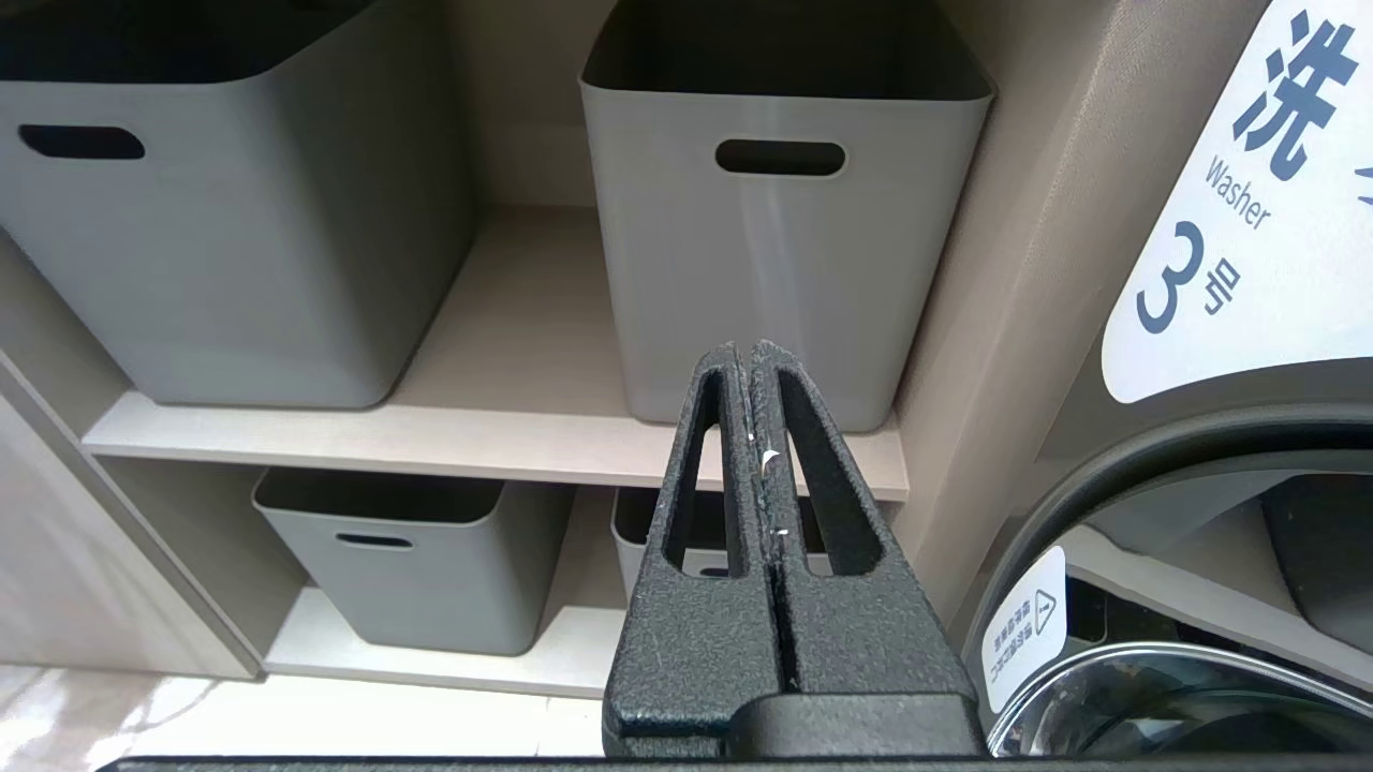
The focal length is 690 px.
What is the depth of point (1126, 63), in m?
0.298
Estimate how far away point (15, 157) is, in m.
0.448
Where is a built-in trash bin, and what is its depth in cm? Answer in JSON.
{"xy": [426, 550], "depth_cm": 70.5}
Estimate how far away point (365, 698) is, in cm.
87.8
